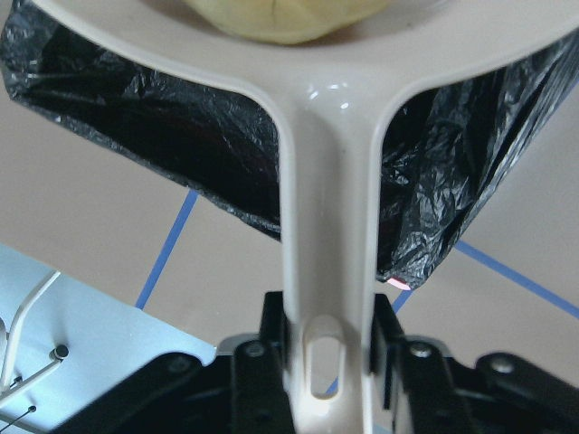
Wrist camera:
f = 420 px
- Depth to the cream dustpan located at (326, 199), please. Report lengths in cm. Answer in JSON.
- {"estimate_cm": 13.6}
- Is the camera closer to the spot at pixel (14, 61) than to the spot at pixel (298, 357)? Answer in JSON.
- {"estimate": false}
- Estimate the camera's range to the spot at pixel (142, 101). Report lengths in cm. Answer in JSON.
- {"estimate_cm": 32.1}
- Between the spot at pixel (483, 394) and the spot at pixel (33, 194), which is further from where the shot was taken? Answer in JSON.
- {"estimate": "spot at pixel (33, 194)"}
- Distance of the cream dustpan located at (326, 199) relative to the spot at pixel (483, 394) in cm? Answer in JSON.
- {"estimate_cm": 7.0}
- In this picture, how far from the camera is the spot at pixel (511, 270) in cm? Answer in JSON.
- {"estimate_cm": 41.1}
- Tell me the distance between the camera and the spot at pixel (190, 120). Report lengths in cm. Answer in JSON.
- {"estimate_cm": 32.5}
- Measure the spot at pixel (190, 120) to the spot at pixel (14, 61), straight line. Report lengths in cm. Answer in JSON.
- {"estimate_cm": 12.8}
